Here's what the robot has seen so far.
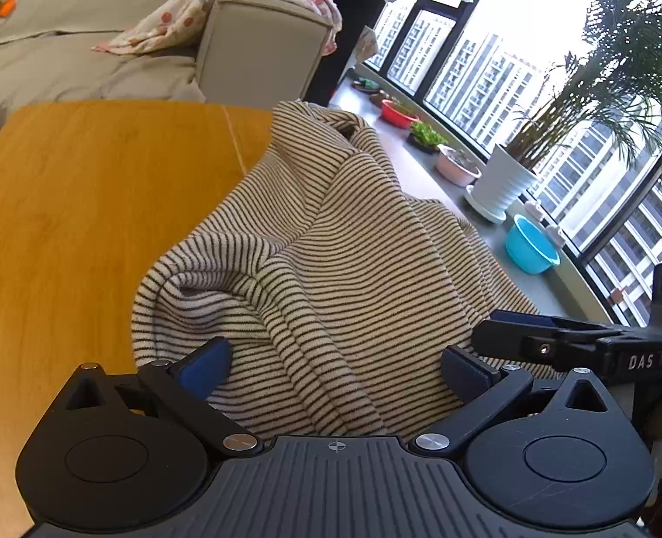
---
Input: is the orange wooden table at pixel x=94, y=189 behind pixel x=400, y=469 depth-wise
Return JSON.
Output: {"value": true}
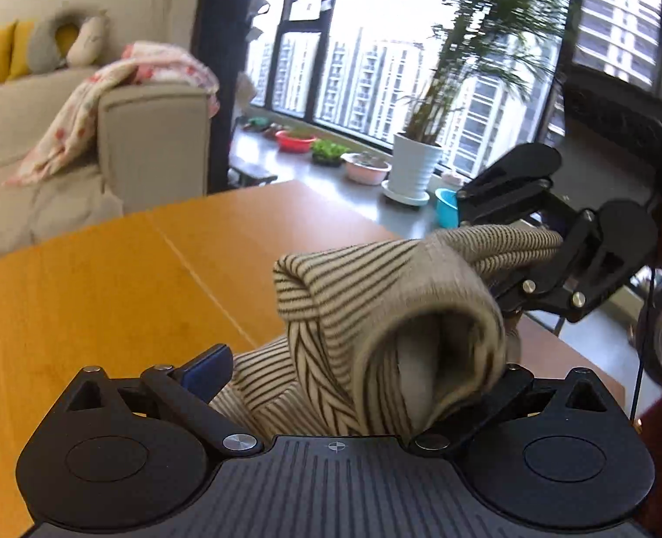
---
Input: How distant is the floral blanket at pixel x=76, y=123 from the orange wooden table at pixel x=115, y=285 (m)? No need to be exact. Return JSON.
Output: {"value_m": 0.6}
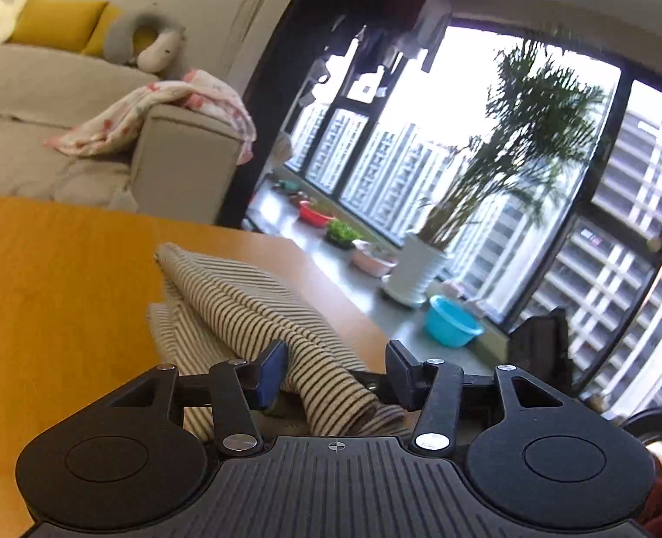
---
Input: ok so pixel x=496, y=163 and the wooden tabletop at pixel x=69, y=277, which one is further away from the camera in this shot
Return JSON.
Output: {"value": "pixel x=496, y=163"}
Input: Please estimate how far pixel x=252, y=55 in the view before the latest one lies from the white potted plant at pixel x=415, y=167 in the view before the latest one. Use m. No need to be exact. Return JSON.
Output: {"value_m": 2.7}
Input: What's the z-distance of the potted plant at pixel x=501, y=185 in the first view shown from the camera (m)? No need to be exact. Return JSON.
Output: {"value_m": 1.6}
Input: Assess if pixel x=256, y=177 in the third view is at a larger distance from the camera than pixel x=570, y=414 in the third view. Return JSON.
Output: {"value": true}
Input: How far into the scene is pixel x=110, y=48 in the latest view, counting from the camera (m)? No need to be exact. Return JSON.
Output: {"value_m": 0.8}
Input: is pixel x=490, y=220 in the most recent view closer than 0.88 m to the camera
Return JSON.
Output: {"value": false}
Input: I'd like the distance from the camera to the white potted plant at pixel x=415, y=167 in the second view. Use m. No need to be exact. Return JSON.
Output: {"value_m": 1.8}
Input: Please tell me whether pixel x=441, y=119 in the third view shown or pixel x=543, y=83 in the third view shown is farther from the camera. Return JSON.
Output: {"value": "pixel x=441, y=119 in the third view shown"}
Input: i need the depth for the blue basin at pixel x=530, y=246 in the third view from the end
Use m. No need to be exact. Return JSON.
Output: {"value_m": 1.5}
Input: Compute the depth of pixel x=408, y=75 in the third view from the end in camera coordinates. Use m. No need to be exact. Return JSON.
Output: {"value_m": 2.7}
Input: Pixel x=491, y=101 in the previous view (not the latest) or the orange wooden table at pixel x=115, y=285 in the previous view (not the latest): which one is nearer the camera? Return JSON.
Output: {"value": "orange wooden table at pixel x=115, y=285 in the previous view (not the latest)"}
